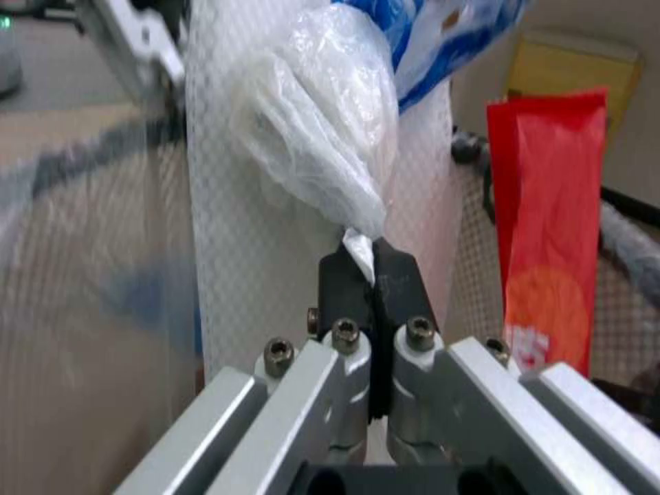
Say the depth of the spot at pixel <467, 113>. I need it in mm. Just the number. 1501
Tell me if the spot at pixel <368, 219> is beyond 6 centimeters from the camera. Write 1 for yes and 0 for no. 1
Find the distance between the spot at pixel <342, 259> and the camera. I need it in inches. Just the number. 4.5
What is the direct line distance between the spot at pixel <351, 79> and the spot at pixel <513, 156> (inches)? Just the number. 2.8
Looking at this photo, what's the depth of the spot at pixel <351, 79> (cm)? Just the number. 11.6
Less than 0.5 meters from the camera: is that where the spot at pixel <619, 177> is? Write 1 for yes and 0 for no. 0
